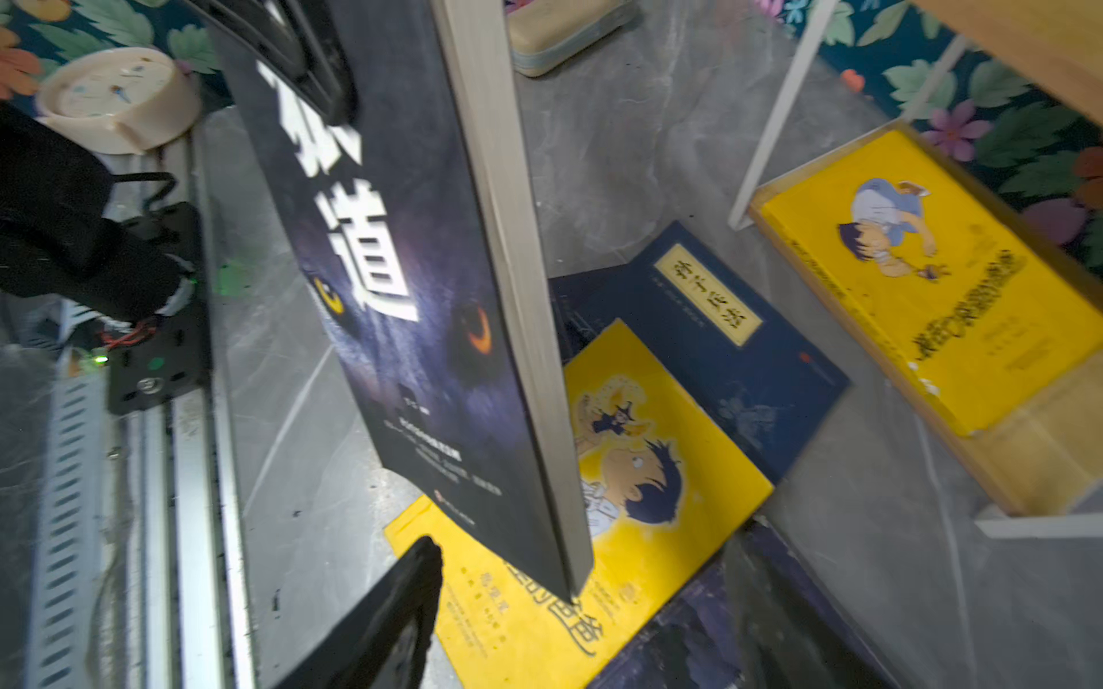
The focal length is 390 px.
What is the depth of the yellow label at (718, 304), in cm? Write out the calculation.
Actual size ~ 9.2 cm
Endpoints: (665, 254), (751, 334)
Apparent size = sqrt((751 - 665)**2 + (334 - 254)**2) = 117 px
Depth = focal length * actual size / apparent size = 390 * 9.2 / 117 = 30.7 cm
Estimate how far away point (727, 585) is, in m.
0.083
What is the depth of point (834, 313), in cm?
31.2
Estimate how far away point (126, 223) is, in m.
0.376
